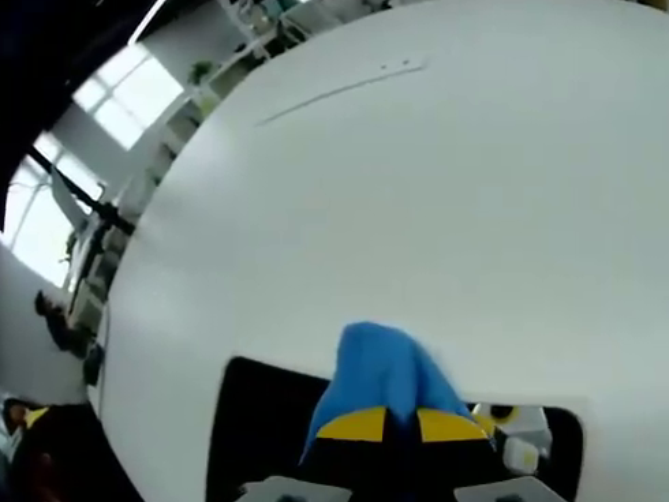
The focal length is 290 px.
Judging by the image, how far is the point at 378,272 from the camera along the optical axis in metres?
0.177

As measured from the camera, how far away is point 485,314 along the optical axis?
129 millimetres

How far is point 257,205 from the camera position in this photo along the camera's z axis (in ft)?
0.990

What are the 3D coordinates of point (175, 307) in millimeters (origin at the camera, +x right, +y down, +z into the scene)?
(-194, 61, 304)

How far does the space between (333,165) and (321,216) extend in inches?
2.41

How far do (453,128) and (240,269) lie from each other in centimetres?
22.4

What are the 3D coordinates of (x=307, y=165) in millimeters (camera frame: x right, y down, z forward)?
(-29, -88, 289)

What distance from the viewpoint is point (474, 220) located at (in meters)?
0.160

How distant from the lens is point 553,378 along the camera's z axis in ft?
0.308

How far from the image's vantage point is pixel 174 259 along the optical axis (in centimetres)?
37.2

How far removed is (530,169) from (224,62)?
16.607 feet

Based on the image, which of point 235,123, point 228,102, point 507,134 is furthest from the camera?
point 228,102

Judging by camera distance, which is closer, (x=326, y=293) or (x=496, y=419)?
(x=496, y=419)

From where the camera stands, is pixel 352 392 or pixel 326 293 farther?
pixel 326 293

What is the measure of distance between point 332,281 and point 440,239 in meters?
0.076

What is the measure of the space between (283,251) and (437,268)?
0.129 meters

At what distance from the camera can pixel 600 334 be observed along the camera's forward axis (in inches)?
3.51

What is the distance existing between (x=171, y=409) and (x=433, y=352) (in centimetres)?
26.2

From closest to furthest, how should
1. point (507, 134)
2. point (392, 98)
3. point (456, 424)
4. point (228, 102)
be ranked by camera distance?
1. point (456, 424)
2. point (507, 134)
3. point (392, 98)
4. point (228, 102)

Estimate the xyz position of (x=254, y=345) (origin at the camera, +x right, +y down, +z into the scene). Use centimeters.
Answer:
(-6.2, 6.9, 20.2)

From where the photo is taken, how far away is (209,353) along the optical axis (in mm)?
227

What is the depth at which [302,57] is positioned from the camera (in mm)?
663

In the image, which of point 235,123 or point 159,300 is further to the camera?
point 235,123
